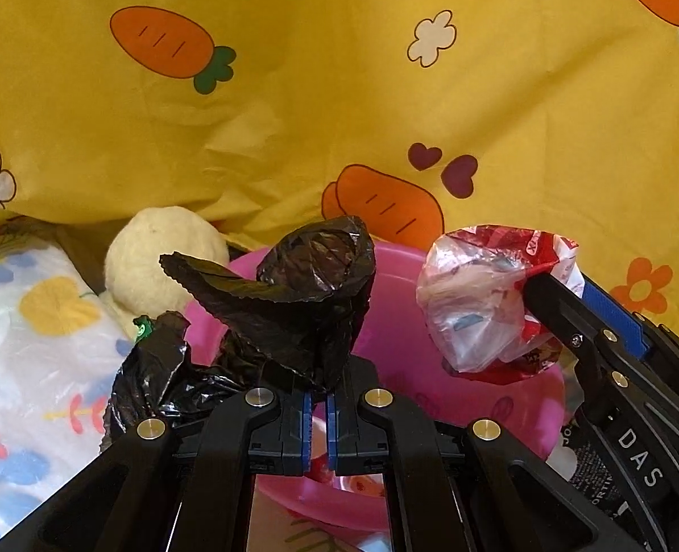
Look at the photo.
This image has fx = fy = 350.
Of the surface at [210, 165] and the surface at [542, 87], nearest the camera position is the surface at [542, 87].
Of the surface at [484, 85] and the surface at [477, 164], nearest the camera position is the surface at [484, 85].
Of the surface at [157, 132] and the surface at [246, 188], nearest the camera position is the surface at [157, 132].
The range from the camera to the surface at [98, 23] is 0.228 m.
A string stretched from the surface at [98, 23] to the surface at [542, 87] would measure 0.471 m.
distance from the surface at [477, 164] to the surface at [210, 165] is roughly 0.345 m
